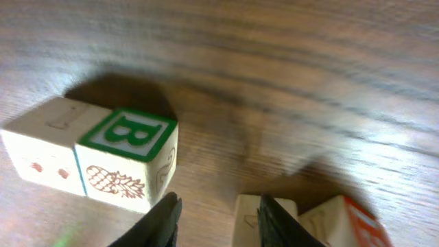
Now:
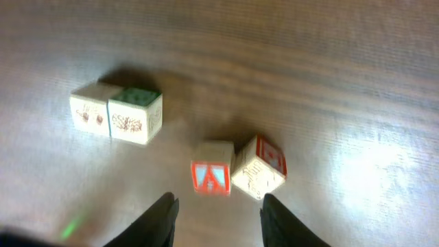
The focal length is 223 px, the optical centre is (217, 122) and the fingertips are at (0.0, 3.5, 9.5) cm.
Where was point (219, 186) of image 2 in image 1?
out of view
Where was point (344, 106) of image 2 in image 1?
out of view
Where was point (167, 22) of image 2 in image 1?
out of view
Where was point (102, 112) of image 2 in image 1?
[68, 163]
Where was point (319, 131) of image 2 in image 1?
out of view
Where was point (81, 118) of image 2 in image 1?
[29, 167]
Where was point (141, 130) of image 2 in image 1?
[142, 197]
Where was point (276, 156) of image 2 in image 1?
[377, 234]
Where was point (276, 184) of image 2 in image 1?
out of view
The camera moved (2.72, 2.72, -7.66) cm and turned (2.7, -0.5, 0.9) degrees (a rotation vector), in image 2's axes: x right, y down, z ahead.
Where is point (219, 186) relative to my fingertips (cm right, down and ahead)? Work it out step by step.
Same point in image 1: out of view, so can't triangulate
Depth by eye ≈ 17.2 cm
Right of the camera = (x - centre x) · depth / focal length = (219 - 217) · 17.2 / 223 = 0.2 cm
Down from the camera = (y - centre y) · depth / focal length = (186 - 122) · 17.2 / 223 = 4.9 cm
From the fingertips = (right, down, depth) - fingertips = (0.2, 4.9, 17.2) - (0.0, 3.5, 9.5) = (0.2, 1.4, 7.7) cm
Would closing now pinch that exact spot? no
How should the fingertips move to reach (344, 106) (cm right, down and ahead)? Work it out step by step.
Same point in image 1: out of view, so can't triangulate
Depth by eye ≈ 15.4 cm
Right of the camera = (x - centre x) · depth / focal length = (344 - 217) · 15.4 / 223 = 8.8 cm
Down from the camera = (y - centre y) · depth / focal length = (106 - 122) · 15.4 / 223 = -1.1 cm
From the fingertips = (right, down, depth) - fingertips = (8.8, -1.1, 15.4) - (0.0, 3.5, 9.5) = (8.8, -4.6, 5.9) cm
Would closing now pinch that exact spot? no
